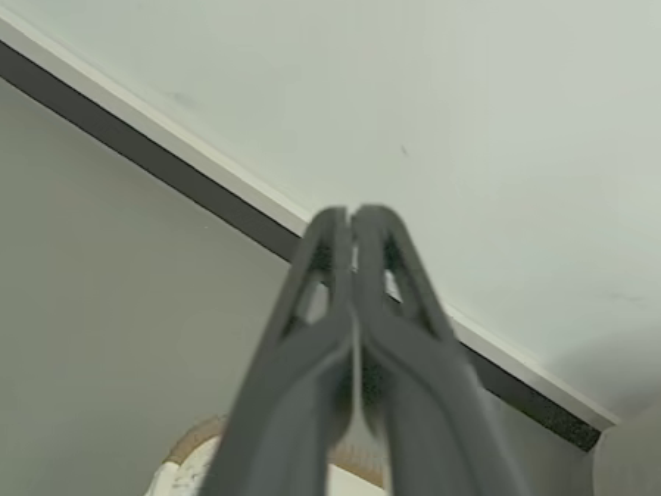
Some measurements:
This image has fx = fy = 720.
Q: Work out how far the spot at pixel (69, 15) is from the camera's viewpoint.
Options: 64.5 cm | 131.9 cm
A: 64.5 cm
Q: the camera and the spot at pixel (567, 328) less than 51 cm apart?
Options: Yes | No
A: No
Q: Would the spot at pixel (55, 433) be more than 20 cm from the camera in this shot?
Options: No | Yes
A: Yes
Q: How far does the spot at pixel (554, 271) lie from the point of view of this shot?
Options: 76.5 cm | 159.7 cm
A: 76.5 cm
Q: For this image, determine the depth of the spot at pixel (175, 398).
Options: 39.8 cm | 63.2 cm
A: 63.2 cm
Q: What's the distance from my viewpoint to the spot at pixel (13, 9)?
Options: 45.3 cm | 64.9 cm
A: 64.9 cm
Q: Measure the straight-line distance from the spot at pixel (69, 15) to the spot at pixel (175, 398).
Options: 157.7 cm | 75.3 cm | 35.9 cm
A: 35.9 cm
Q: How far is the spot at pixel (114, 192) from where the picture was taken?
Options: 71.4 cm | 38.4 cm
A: 71.4 cm
